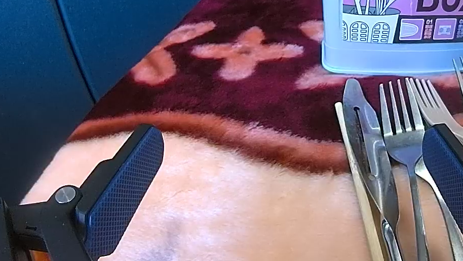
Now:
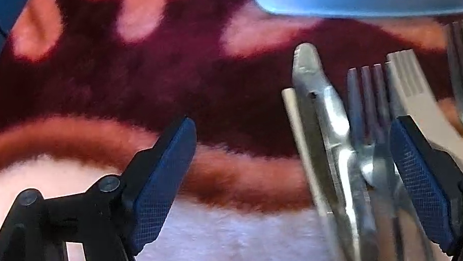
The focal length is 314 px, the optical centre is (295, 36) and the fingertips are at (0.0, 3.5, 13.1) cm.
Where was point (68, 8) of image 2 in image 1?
[181, 61]
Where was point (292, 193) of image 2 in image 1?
[334, 162]
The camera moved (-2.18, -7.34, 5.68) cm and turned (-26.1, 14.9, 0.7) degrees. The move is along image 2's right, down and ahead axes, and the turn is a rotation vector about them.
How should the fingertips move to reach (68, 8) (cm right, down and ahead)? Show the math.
Same point in image 1: (181, 61)
Lens distortion: too large to triangulate
Estimated depth ≈ 16.7 cm
Right of the camera ≈ -15.0 cm
Down from the camera ≈ -1.8 cm
Offset = (right, down, depth) - fingertips = (-15.0, -1.8, 16.7) - (0.0, 3.5, 13.1) = (-15.0, -5.3, 3.6) cm
Between the fingers? no
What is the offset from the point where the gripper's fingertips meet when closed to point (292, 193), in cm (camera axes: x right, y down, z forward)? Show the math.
Same point in image 1: (334, 162)
Lens distortion: large, but it has little effect on this depth
With the camera's turn undone = (334, 162) rotated by (26.1, -14.9, -0.7) degrees = (251, 12)
Disparity in y = 12 - 193 = -181 px
Pixels from centre = 12 - 36 = -24 px
Depth = (focal length · move down - pixels from centre · move ahead) / disparity = (314 · (-7.34) - (-24) · 5.68) / (-181) = (-2304.76 - (-136.32)) / (-181) = -2168.44 / (-181) = 12.0 cm
Right of the camera ≈ -0.1 cm
Down from the camera ≈ 6.7 cm
Offset = (right, down, depth) - fingertips = (-0.1, 6.7, 12.0) - (0.0, 3.5, 13.1) = (-0.1, 3.2, -1.1) cm
Between the fingers? no
